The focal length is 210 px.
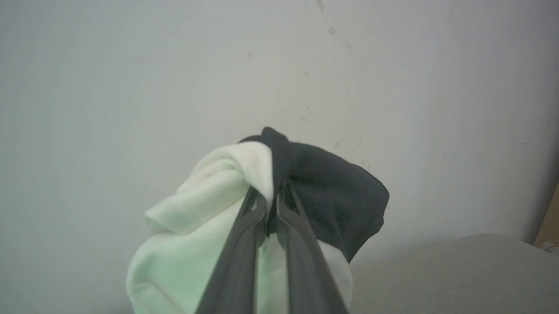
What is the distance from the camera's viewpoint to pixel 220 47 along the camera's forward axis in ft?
1.336

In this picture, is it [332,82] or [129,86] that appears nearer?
[129,86]

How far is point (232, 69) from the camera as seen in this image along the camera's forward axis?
420 mm

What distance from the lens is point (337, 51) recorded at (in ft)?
1.499

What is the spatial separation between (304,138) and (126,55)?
1.219ft

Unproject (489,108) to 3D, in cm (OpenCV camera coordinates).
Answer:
(60.7, -12.6, 58.7)

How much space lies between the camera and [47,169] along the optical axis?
385 mm

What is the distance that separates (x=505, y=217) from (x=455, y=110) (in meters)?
0.525

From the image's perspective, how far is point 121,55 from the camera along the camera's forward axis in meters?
0.374

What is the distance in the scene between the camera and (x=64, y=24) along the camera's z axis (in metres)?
0.345

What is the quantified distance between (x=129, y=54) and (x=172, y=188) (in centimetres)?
26.2

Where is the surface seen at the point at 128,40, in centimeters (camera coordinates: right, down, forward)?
(-26.0, -19.7, 37.2)

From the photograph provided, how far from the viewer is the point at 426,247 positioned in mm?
668

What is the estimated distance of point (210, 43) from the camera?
0.402 meters

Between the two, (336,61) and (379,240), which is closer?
(336,61)

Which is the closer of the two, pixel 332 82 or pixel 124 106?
pixel 124 106

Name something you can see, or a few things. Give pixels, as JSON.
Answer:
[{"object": "thin white-and-black fabric garment", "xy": [205, 196]}]

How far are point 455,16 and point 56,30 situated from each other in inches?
32.72
